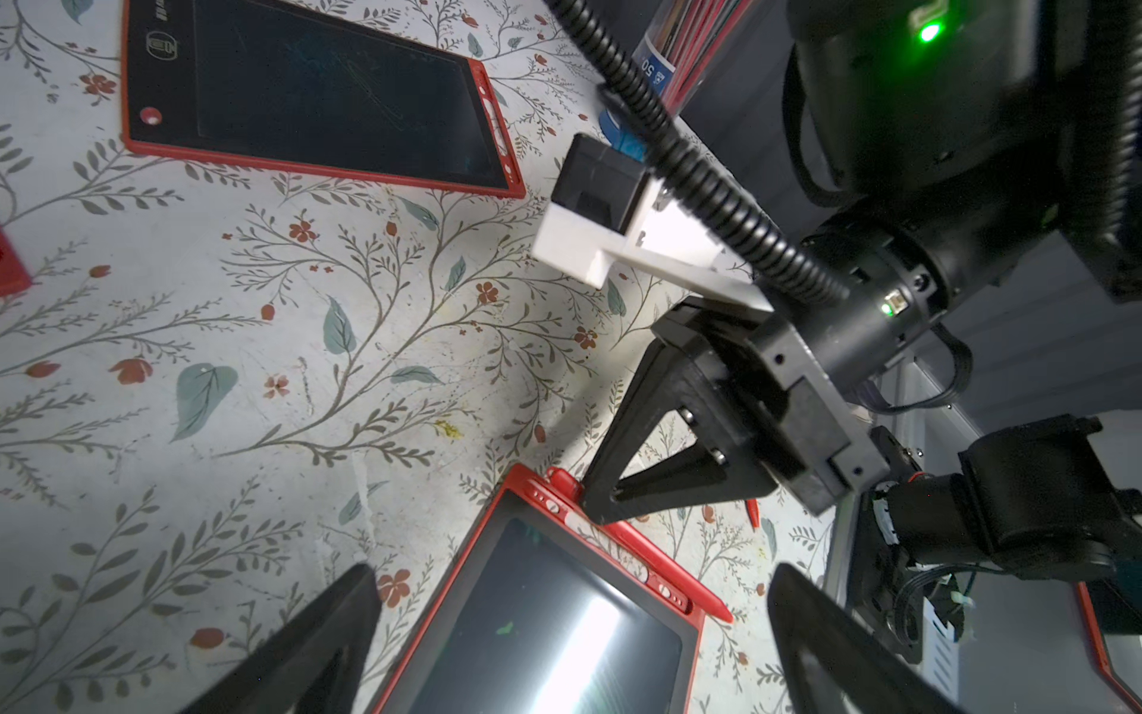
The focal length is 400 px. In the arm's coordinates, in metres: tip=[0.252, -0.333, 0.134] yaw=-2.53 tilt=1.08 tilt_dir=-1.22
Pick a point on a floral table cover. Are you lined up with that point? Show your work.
Floral table cover: at (291, 355)
Spot straight below the gripper: (459, 600)
Gap right in the picture: about -0.096 m
Gap up in the picture: about 0.095 m
Picture right, in the arm's axes = (cos(yaw), sin(yaw)) = (cos(-2.53), sin(-2.53)) = (-0.819, -0.574)
Picture up, in the arm's axes = (-sin(yaw), cos(yaw)) = (0.574, -0.819)
Move = gap right * picture right + gap up * picture up = -0.096 * (-0.819, -0.574) + 0.095 * (0.574, -0.819) = (0.133, -0.023) m
New position = tip + move = (0.252, -0.333) + (0.133, -0.023) = (0.385, -0.356) m
Length of the move = sqrt(0.133^2 + (-0.023)^2) = 0.135 m
Lined up (within 0.02 m)? 0.135 >= 0.02, so no
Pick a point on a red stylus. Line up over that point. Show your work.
Red stylus: at (628, 534)
Spot straight below the gripper: (459, 600)
Gap right in the picture: about 0.088 m
Gap up in the picture: about 0.031 m
Picture right, in the arm's axes = (cos(yaw), sin(yaw)) = (cos(-2.53), sin(-2.53)) = (-0.819, -0.574)
Picture up, in the arm's axes = (-sin(yaw), cos(yaw)) = (0.574, -0.819)
Move = gap right * picture right + gap up * picture up = 0.088 * (-0.819, -0.574) + 0.031 * (0.574, -0.819) = (-0.054, -0.076) m
New position = tip + move = (0.252, -0.333) + (-0.054, -0.076) = (0.198, -0.409) m
Length of the move = sqrt((-0.054)^2 + (-0.076)^2) = 0.093 m
Already lined up (within 0.02 m)? 0.093 >= 0.02, so no
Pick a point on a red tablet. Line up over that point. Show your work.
Red tablet: at (256, 83)
Spot straight below the gripper: (459, 600)
Gap right in the picture: about -0.163 m
Gap up in the picture: about 0.251 m
Picture right, in the arm's axes = (cos(yaw), sin(yaw)) = (cos(-2.53), sin(-2.53)) = (-0.819, -0.574)
Picture up, in the arm's axes = (-sin(yaw), cos(yaw)) = (0.574, -0.819)
Move = gap right * picture right + gap up * picture up = -0.163 * (-0.819, -0.574) + 0.251 * (0.574, -0.819) = (0.278, -0.112) m
New position = tip + move = (0.252, -0.333) + (0.278, -0.112) = (0.530, -0.445) m
Length of the move = sqrt(0.278^2 + (-0.112)^2) = 0.300 m
Already lined up (within 0.02 m)? 0.300 >= 0.02, so no
